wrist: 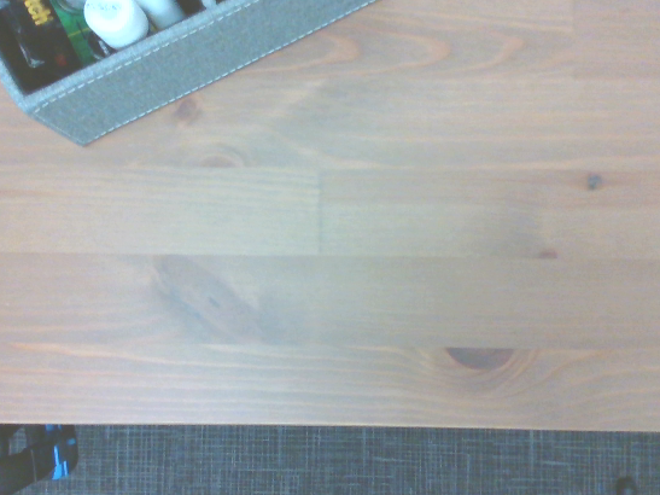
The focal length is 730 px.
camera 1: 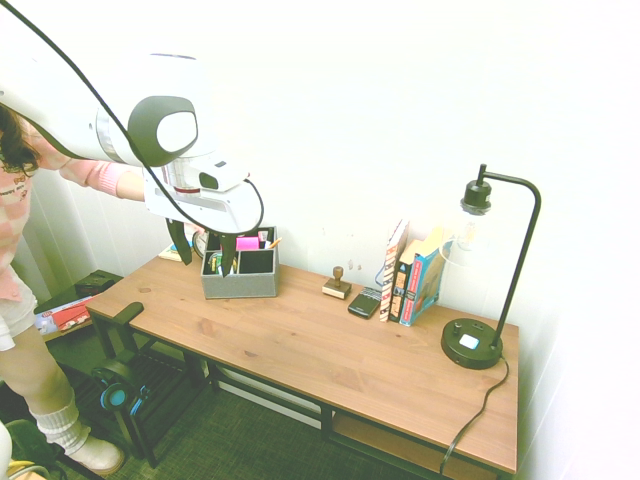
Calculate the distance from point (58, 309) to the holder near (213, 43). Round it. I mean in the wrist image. Just about 15cm.
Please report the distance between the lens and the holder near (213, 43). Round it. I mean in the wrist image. Looks like 33cm.
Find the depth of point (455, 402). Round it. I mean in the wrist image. That's 37cm.
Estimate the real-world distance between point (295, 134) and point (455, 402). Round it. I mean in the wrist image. Straight line: 16cm.
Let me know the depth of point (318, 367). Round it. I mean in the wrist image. It's 37cm away.
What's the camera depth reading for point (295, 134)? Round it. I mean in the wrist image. Its depth is about 37cm.
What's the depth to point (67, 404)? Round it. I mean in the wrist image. About 36cm.
